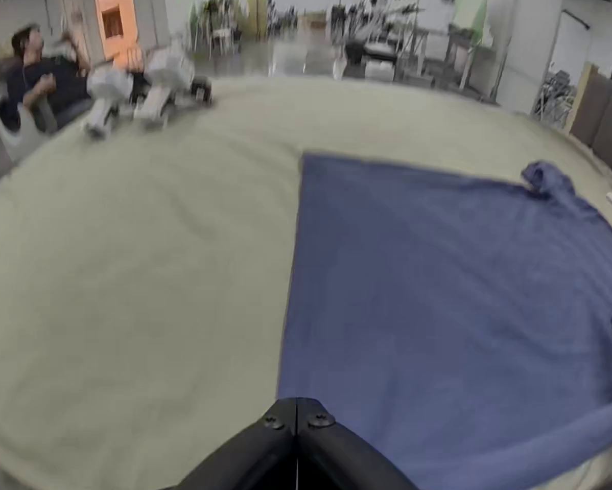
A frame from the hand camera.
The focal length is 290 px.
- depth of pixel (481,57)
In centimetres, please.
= 290.3
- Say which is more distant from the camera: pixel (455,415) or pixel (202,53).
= pixel (202,53)
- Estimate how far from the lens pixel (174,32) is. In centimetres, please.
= 461.9
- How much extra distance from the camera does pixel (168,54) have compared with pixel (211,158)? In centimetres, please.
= 10.4
